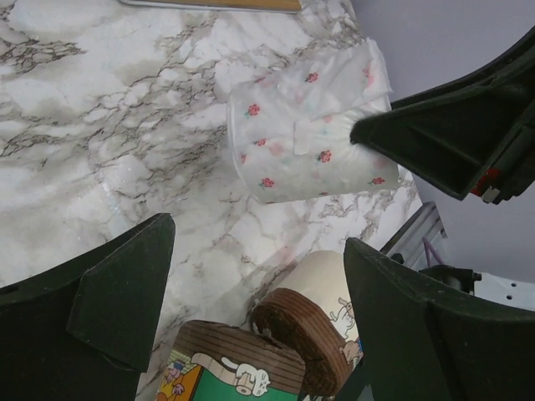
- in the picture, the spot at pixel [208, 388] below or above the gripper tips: below
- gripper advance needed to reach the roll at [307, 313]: 0.038m
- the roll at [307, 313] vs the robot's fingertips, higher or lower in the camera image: lower
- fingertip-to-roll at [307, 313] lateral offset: right 0.042m
